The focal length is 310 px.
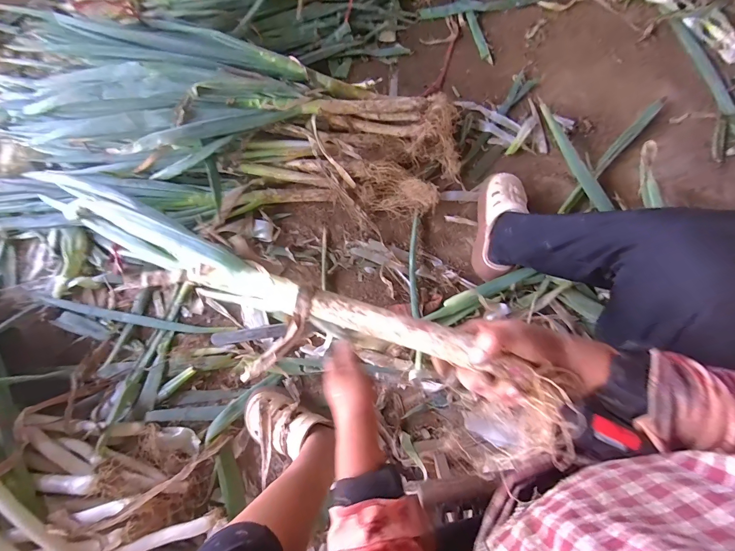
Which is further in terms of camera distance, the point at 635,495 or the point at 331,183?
the point at 331,183

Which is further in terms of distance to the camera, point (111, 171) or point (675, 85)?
point (675, 85)

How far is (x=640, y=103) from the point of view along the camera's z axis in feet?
3.002

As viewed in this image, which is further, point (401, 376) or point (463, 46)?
point (463, 46)

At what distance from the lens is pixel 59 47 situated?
28.19 inches

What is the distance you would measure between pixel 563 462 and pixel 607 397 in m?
0.111

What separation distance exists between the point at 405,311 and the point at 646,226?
43.2 centimetres

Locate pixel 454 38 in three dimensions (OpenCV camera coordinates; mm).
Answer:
(267, -725, 953)

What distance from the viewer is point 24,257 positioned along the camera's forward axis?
2.453 feet

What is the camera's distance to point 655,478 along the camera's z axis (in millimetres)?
222

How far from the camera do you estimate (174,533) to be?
1.709ft

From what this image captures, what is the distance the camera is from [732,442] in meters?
0.246

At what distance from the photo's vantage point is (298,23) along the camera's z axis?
90.9cm

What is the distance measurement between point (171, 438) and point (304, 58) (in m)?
1.030

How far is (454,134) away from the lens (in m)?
0.825

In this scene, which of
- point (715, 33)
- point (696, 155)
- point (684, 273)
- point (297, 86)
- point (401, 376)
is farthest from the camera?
point (715, 33)

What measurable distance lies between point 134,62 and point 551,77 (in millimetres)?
1107

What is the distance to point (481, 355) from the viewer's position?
28.1cm

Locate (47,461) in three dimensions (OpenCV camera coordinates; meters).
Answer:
(-0.587, 0.341, 0.572)

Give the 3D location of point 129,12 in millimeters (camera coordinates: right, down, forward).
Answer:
(-653, -721, 856)

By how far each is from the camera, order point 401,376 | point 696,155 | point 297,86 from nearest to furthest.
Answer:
point 401,376
point 297,86
point 696,155

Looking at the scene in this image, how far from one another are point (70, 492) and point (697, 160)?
1.624 metres

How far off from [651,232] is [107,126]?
981mm
